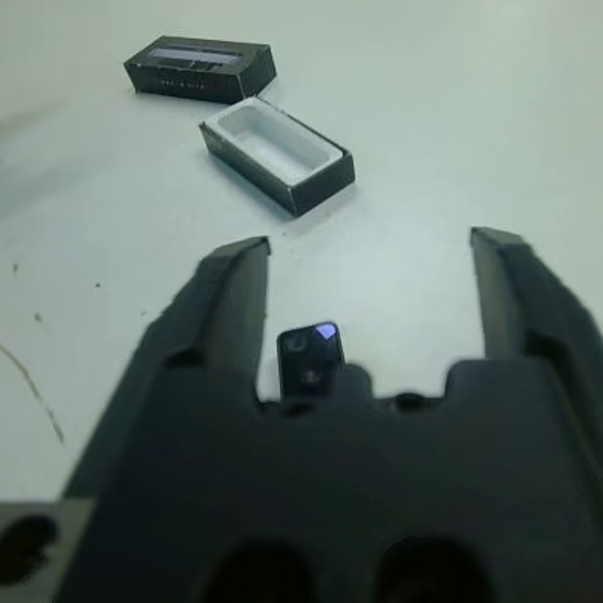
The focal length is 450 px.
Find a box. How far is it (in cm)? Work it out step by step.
Position in the image: (215, 71)
Edge pixels: (124, 64), (274, 75)
Apparent size = √((274 − 124)² + (75 − 64)²) = 150 px
Real size ≈ 12.6 cm
Distance from the camera = focal length × real size ÷ apparent size = 450 × 12.6 ÷ 150 = 37.8 cm
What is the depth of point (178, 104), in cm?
37.5
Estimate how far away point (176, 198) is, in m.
0.294
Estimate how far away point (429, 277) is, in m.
0.234
